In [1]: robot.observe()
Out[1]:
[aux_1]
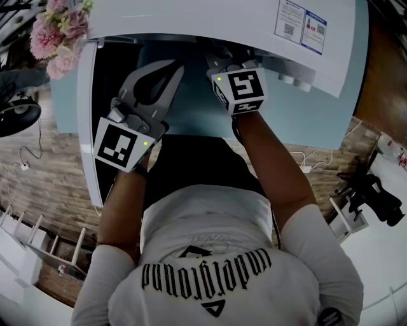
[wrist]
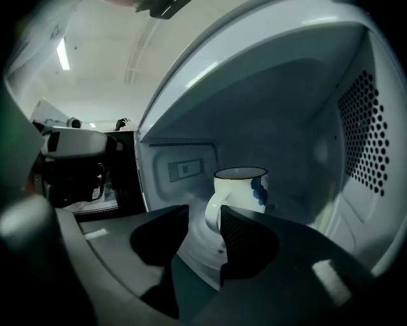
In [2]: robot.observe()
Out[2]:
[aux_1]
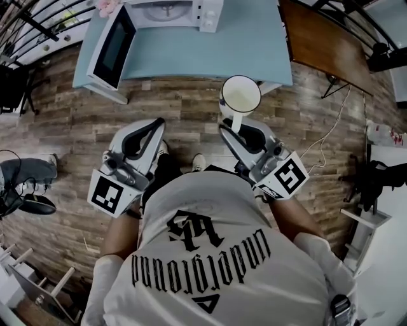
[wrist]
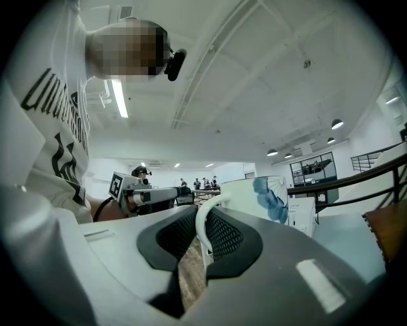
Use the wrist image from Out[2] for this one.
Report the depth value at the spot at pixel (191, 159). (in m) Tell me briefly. Its depth is about 3.95 metres.
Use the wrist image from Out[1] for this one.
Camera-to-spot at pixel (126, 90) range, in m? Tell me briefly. It's about 2.12 metres away.
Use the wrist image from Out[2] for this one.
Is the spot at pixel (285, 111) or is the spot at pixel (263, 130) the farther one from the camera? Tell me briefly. The farther one is the spot at pixel (263, 130).
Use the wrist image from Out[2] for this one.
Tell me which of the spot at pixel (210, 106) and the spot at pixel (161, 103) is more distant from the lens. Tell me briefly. Probably the spot at pixel (210, 106).
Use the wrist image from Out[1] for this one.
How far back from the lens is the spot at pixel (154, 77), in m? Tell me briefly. It's about 2.32 metres away.
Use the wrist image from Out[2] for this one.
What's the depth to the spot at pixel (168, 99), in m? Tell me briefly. It's 2.44 metres away.
